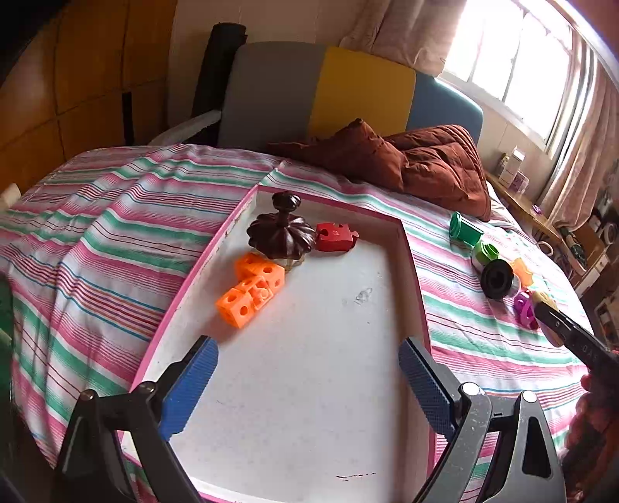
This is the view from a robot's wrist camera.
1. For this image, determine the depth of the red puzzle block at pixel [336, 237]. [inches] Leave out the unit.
9.8
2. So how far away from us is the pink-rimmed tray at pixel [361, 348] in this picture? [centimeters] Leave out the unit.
18.2
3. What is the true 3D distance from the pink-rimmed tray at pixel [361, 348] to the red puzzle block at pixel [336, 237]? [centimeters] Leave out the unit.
12.0
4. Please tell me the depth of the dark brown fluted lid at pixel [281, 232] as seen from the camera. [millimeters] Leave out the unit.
206
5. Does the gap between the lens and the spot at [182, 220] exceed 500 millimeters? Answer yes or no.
no
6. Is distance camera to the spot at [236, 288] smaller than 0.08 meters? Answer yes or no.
no
